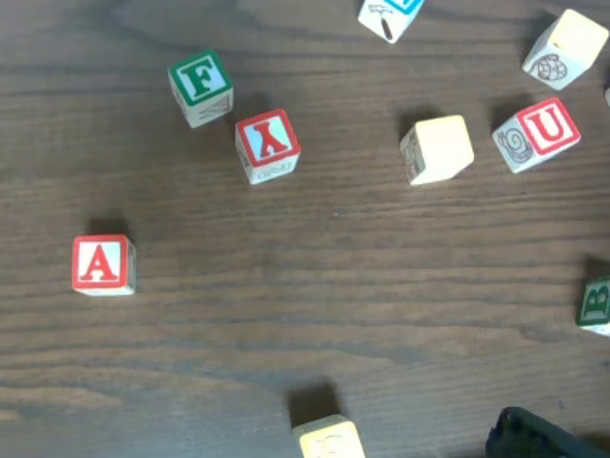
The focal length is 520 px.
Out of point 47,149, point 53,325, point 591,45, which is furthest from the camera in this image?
point 591,45

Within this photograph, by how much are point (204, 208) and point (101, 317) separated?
91 millimetres

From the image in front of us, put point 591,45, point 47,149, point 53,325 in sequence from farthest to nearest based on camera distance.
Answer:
point 591,45 → point 47,149 → point 53,325

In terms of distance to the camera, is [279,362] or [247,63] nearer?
[279,362]

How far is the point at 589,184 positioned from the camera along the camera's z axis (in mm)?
361

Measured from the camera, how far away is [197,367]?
0.978ft

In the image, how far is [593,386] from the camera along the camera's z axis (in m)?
0.331

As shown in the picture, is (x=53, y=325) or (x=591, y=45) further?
(x=591, y=45)

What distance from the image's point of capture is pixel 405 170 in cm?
34.5

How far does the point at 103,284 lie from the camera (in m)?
0.272

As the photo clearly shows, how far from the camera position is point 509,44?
377mm

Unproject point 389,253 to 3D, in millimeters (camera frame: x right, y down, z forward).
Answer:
(51, 16, 331)

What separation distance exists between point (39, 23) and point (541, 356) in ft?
1.265

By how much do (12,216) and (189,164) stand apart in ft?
0.379

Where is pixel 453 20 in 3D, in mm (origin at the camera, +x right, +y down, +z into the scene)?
(99, -141, 376)

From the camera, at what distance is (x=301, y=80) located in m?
0.350

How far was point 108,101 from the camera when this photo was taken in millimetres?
328

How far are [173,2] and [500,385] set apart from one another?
322 mm

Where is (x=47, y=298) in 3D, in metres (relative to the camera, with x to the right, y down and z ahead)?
(-0.155, 0.042, 0.294)

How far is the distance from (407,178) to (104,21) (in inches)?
8.88

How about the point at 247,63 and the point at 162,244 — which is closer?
the point at 162,244

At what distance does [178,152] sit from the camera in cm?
32.6

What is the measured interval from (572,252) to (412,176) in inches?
4.38
